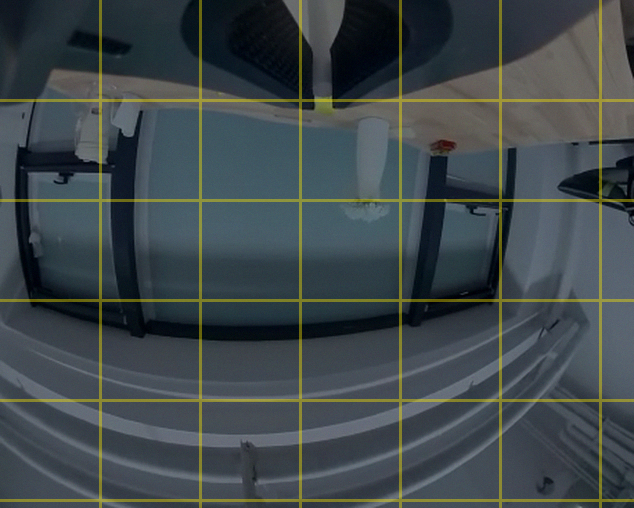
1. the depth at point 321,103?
13.6 inches, roughly.
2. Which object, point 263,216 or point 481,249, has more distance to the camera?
It would be point 481,249.
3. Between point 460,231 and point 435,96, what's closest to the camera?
Going with point 435,96.
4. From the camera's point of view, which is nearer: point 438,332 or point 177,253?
Point 177,253 is closer to the camera.
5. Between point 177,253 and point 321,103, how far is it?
About 38.0 inches apart.
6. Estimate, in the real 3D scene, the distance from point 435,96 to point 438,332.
About 53.7 inches, straight-line.
